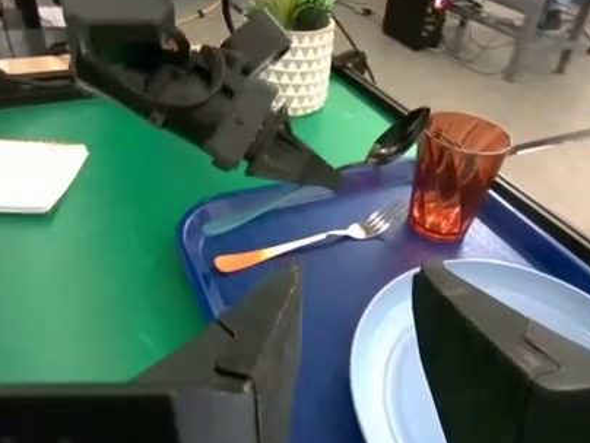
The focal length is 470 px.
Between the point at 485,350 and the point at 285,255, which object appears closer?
the point at 485,350

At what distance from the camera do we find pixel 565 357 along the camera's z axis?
0.208ft

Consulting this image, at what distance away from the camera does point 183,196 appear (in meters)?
0.525

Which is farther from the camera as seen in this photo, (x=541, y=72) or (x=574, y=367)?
(x=541, y=72)

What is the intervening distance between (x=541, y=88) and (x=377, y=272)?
3.212m

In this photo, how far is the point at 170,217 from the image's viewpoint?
497 mm

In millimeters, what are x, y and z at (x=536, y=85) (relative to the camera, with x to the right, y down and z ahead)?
(1658, -931, 3121)

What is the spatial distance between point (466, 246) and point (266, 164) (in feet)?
0.854

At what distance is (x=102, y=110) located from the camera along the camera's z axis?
2.165 ft

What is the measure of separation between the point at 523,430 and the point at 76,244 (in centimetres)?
45.7

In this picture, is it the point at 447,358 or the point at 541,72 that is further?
the point at 541,72

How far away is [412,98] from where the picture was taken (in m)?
2.786

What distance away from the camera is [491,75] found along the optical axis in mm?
3197

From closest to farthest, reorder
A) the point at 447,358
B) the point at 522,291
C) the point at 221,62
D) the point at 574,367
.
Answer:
the point at 574,367
the point at 447,358
the point at 221,62
the point at 522,291

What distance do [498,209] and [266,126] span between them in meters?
0.332

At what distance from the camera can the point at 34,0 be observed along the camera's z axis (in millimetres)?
2505

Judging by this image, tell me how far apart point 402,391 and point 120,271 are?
261 millimetres

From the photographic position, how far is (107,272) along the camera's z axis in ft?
1.414

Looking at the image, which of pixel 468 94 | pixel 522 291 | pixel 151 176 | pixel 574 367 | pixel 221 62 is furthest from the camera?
pixel 468 94

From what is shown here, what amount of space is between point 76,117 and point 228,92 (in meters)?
0.389

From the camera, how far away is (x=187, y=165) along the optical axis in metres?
0.571

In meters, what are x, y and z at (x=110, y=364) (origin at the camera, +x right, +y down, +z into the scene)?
(-0.135, 0.105, 0.361)

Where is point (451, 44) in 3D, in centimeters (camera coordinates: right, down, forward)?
(122.1, -137.3, 357.1)
